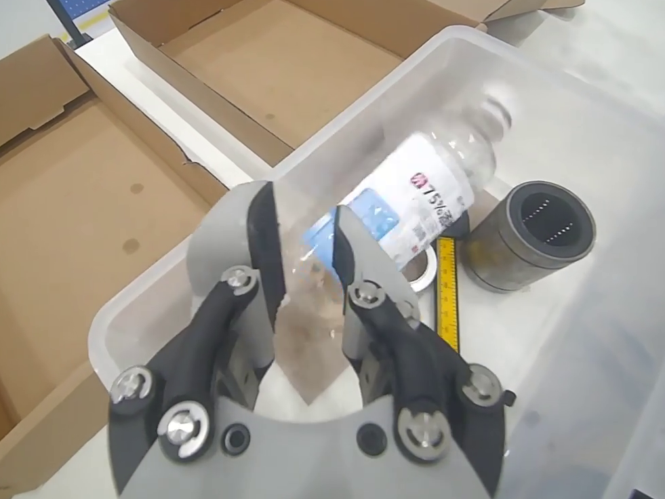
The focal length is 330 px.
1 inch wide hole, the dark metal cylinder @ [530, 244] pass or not No
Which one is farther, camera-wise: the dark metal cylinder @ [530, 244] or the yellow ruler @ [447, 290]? The yellow ruler
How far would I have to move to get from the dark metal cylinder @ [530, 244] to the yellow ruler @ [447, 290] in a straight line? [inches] 3 inches
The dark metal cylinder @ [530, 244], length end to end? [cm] 8 centimeters
